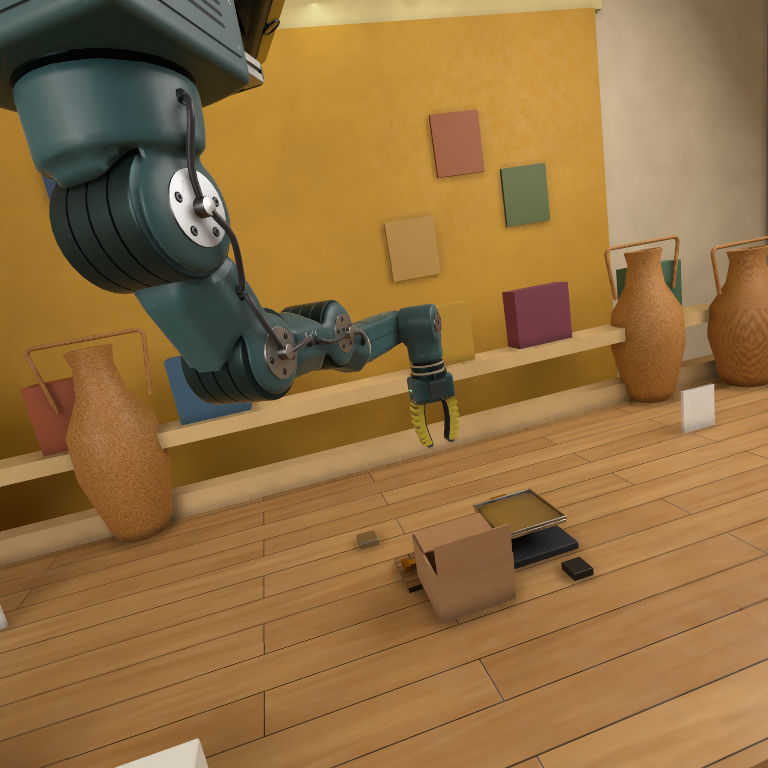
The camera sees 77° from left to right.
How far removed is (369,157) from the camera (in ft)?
6.535

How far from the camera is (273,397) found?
1.597 ft

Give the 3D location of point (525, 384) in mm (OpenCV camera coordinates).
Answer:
(701, 2, 2365)

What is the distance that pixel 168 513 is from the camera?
4.996ft

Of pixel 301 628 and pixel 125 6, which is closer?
pixel 125 6

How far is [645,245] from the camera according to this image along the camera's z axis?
2448 millimetres

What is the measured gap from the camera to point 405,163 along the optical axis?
2.032m

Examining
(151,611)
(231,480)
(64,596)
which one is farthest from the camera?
(231,480)

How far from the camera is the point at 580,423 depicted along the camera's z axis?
178.6cm

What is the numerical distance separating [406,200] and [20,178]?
144.7 cm

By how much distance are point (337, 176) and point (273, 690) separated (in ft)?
5.910

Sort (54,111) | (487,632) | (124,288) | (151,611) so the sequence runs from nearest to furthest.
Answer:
(54,111), (124,288), (487,632), (151,611)

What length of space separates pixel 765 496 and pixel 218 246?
1.340 metres

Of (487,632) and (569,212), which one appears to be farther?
(569,212)

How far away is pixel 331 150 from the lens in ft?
6.402

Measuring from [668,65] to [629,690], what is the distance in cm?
273.4

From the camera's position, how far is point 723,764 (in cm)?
60.3

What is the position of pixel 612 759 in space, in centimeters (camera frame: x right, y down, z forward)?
(30.2, 49.6, 63.1)

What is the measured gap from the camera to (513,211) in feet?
7.122

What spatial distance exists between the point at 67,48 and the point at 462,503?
126.0cm

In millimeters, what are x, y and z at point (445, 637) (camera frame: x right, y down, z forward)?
(114, 470, 885)

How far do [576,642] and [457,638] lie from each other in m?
0.205

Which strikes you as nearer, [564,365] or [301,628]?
[301,628]
